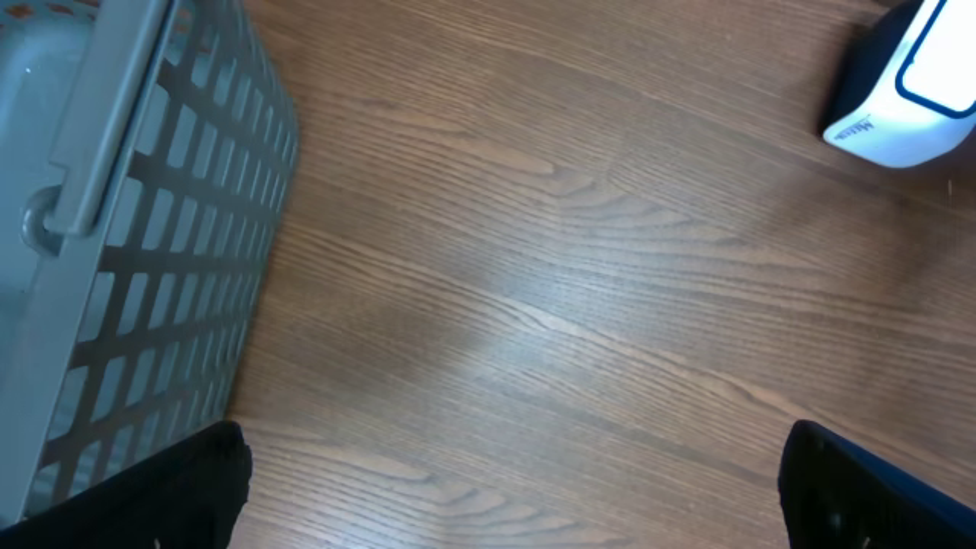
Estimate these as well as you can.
Is the separation between the grey slatted basket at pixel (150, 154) and the tool tip below 350 mm?
Yep
